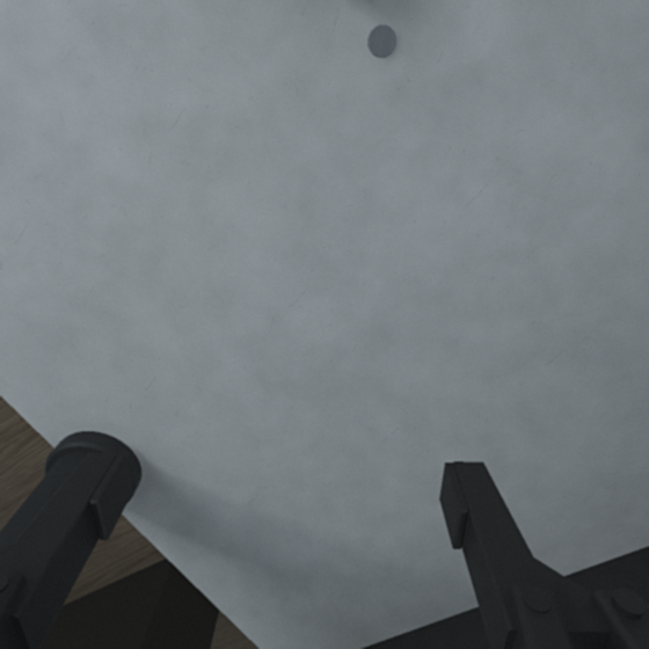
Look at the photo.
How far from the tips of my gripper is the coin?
approx. 315 mm
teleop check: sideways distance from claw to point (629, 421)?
right 290 mm
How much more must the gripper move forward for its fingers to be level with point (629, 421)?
approx. 283 mm
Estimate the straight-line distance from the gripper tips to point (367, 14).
approx. 323 mm
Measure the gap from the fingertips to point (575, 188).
approx. 348 mm
